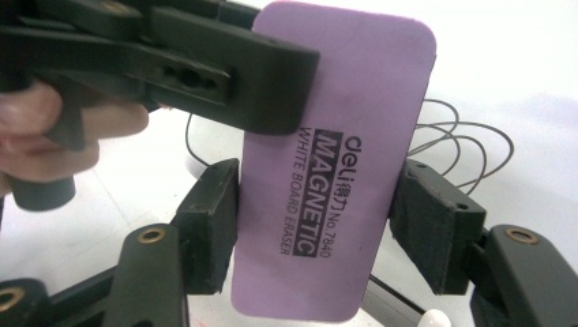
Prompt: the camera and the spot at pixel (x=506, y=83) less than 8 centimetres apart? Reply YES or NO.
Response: NO.

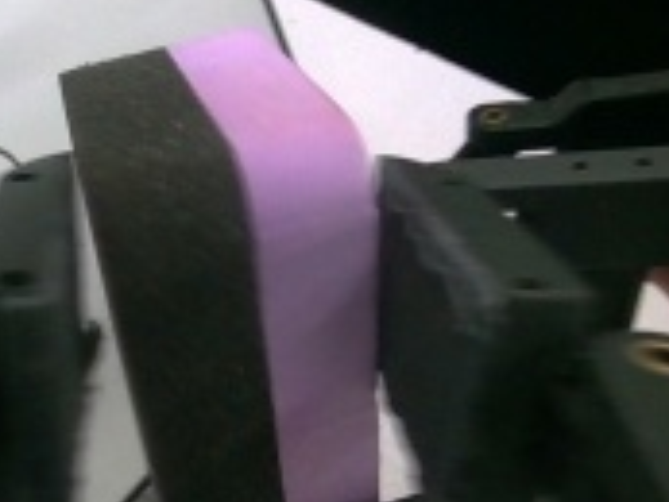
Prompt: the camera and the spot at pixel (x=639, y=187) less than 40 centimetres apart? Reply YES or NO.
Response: YES.

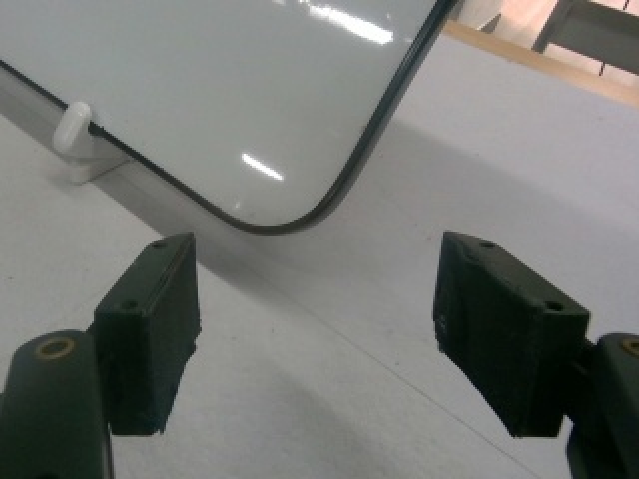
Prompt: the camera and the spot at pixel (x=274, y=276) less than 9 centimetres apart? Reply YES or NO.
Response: NO.

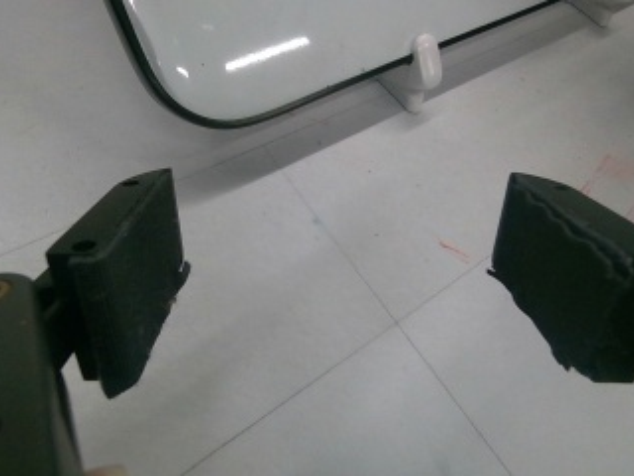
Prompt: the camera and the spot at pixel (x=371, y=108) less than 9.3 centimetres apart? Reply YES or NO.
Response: NO.

